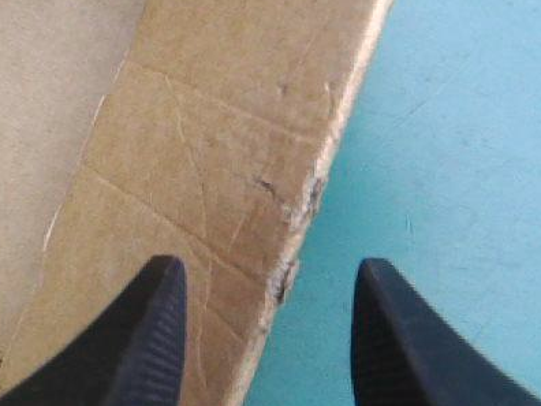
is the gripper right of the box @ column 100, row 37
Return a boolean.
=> true
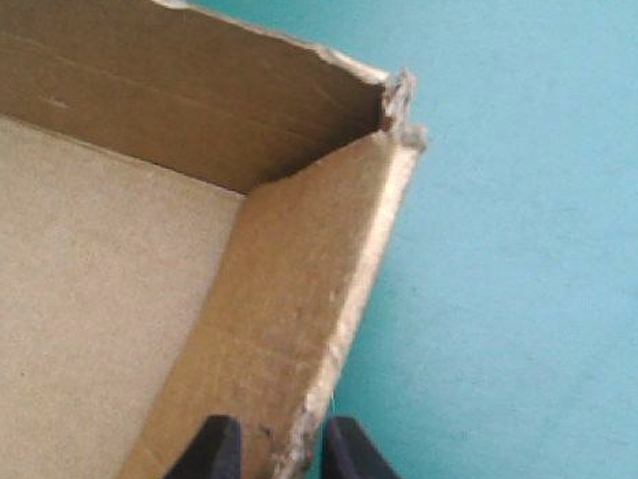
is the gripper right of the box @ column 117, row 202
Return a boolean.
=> true
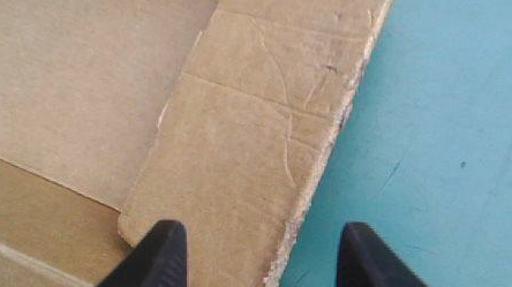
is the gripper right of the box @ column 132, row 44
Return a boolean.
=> true
